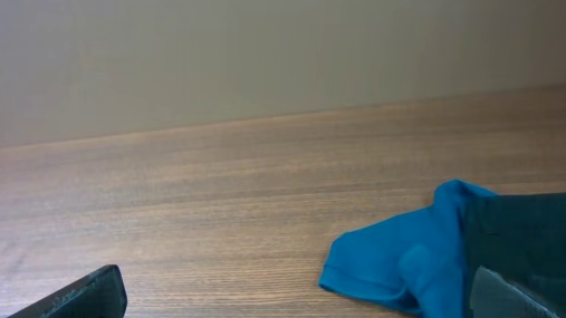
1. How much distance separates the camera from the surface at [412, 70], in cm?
56.9 cm
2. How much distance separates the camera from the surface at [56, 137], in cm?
71.0 cm
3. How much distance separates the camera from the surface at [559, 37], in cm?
51.6 cm
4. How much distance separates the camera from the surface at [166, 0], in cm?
55.0 cm
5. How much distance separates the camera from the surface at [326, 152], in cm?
50.1 cm
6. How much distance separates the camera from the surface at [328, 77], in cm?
58.9 cm
